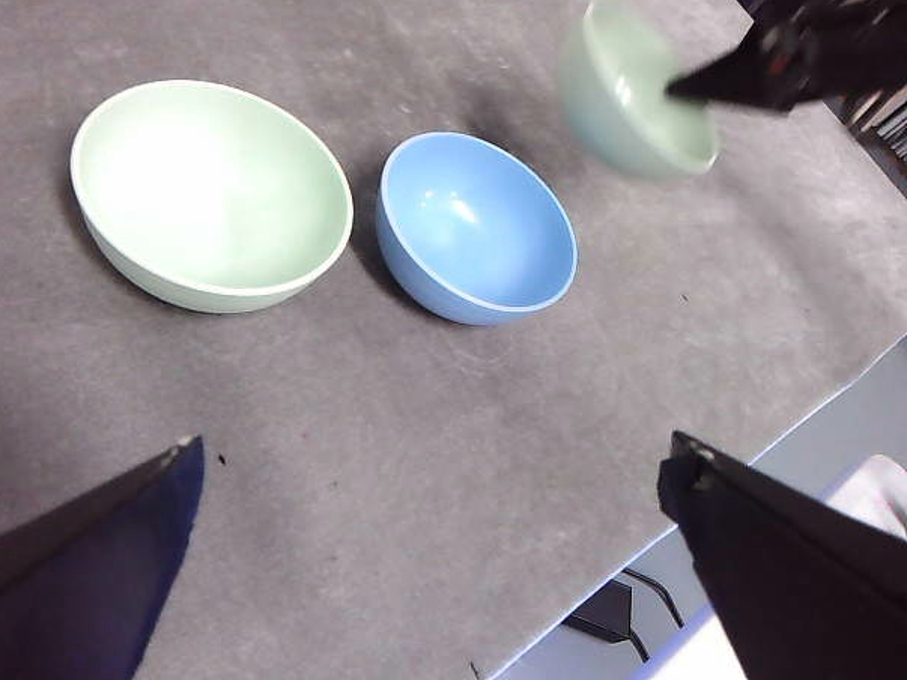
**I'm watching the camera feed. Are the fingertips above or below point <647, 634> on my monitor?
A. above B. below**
A

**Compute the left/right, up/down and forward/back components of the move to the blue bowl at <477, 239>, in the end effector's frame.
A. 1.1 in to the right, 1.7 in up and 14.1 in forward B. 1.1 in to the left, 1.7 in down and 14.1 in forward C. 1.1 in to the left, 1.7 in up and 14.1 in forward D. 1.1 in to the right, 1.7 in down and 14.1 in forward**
D

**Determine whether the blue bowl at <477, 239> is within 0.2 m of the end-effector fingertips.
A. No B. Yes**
A

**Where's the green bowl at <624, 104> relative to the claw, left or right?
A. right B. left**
A

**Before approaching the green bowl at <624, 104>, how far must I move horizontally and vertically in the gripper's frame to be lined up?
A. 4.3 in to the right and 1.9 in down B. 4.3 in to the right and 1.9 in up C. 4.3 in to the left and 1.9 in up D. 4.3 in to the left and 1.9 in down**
B

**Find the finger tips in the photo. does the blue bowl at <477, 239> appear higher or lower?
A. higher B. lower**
A

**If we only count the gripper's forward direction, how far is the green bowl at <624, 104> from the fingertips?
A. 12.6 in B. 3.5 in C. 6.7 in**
A

